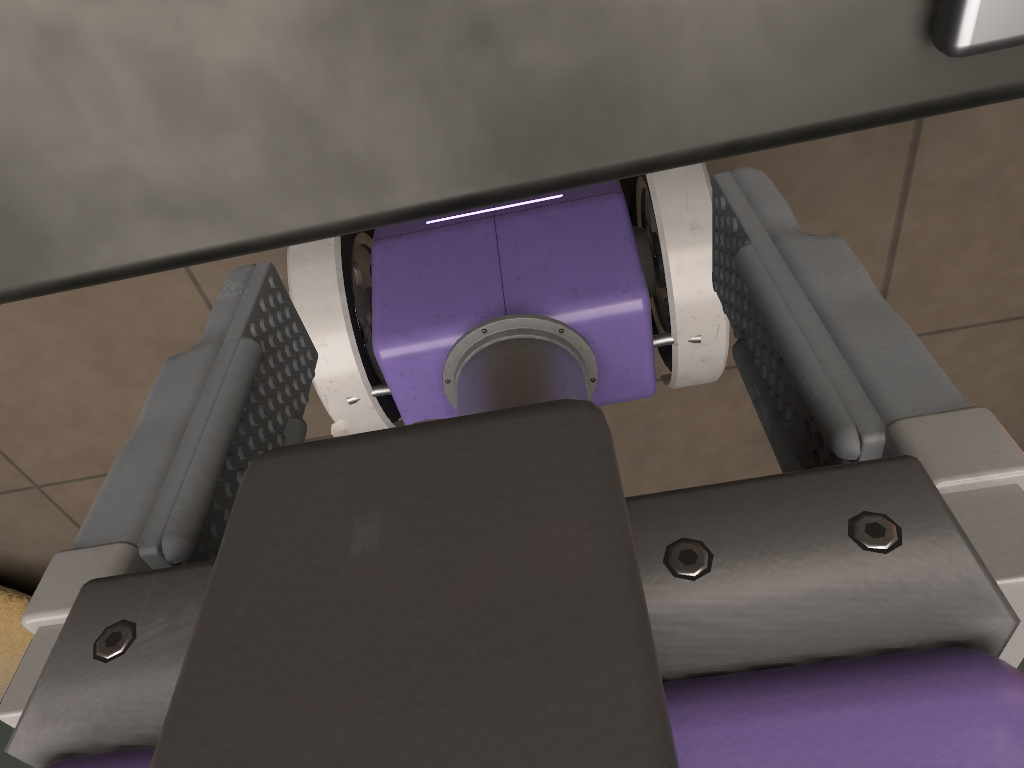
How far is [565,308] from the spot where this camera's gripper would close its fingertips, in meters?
0.676

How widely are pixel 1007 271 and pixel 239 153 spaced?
1420mm

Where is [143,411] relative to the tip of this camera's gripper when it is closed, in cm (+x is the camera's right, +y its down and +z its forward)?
(-6.1, 3.0, -3.6)

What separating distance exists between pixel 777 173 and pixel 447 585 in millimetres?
1198

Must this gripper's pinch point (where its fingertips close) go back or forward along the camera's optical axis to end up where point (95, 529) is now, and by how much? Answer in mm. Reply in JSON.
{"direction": "back", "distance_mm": 56}

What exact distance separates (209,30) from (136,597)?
8.26 inches

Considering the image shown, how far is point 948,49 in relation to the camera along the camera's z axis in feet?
0.738

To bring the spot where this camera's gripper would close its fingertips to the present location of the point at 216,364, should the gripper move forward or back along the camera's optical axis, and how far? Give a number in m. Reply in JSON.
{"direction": "back", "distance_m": 0.030}

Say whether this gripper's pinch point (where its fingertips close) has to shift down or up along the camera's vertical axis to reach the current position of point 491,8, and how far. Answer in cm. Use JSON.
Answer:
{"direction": "up", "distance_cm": 9.6}

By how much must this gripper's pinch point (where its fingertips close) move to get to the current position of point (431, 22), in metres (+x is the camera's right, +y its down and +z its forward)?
(-0.023, -0.093, 0.070)

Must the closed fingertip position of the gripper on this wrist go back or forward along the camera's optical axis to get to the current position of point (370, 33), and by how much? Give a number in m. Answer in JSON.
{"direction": "forward", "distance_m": 0.071}

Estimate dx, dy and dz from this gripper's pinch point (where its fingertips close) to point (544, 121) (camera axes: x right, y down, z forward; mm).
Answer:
(15, -69, 93)

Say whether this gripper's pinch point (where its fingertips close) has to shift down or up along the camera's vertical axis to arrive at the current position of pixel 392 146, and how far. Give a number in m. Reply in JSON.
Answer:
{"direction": "up", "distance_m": 0.062}

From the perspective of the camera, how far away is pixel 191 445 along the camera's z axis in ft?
0.364

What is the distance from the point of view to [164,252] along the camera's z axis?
279 millimetres

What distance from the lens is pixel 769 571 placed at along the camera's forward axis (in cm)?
6.6

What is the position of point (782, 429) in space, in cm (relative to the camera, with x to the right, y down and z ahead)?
(4.6, 0.8, 11.9)

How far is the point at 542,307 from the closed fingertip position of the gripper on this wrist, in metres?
0.679

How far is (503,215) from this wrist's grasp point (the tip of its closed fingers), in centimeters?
77.7

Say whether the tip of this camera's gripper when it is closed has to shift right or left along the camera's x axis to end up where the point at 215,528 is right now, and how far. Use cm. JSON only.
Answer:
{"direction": "left", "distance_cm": 4.4}
